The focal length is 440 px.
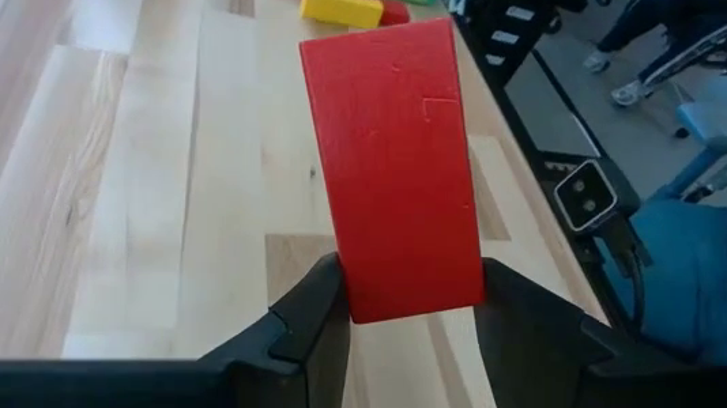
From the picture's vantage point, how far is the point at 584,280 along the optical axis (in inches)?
12.47

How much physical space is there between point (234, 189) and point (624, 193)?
0.265 meters

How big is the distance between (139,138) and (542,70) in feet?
8.137

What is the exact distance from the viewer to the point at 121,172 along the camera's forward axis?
0.250m

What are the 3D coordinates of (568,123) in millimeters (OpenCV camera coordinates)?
(995, -394, 2106)

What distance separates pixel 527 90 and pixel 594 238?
204.3 cm

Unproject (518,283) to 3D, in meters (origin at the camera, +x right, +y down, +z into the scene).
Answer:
(0.031, 0.016, 0.087)

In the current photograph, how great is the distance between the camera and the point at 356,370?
223 millimetres

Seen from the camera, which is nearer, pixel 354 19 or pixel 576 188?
pixel 576 188

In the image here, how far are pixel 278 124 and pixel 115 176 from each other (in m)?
0.111

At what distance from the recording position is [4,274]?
0.199 m

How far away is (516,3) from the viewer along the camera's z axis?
636 millimetres

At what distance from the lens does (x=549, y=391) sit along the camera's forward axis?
2.65 inches

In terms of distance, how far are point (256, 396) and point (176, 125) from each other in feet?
0.899

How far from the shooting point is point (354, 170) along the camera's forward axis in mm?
88

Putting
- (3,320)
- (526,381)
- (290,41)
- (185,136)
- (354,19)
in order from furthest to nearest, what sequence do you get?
(354,19)
(290,41)
(185,136)
(3,320)
(526,381)

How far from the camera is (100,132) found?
0.856ft

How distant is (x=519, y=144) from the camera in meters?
0.398

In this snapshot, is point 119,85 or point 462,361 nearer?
point 462,361

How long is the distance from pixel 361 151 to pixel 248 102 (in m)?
0.252

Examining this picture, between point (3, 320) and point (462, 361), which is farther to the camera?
point (462, 361)

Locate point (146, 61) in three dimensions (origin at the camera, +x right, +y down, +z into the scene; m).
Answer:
(-0.152, -0.099, 0.309)

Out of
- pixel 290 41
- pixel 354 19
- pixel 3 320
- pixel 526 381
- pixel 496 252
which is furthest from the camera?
pixel 354 19
